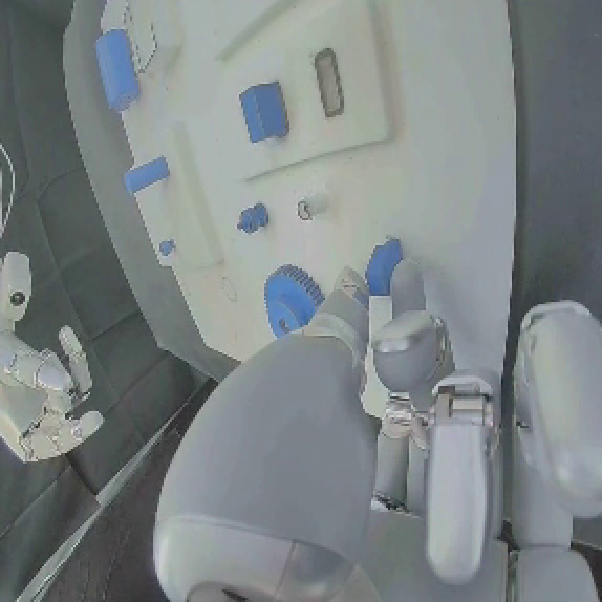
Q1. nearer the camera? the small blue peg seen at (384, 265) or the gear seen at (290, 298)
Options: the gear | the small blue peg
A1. the small blue peg

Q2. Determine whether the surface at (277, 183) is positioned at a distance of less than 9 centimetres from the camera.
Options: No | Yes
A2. No

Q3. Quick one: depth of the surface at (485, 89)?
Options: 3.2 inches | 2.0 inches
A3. 3.2 inches

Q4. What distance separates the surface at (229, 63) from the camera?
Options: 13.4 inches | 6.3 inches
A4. 6.3 inches

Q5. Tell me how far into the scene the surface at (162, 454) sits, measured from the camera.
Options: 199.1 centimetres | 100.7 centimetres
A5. 100.7 centimetres

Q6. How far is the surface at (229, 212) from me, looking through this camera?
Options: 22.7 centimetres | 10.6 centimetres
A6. 22.7 centimetres

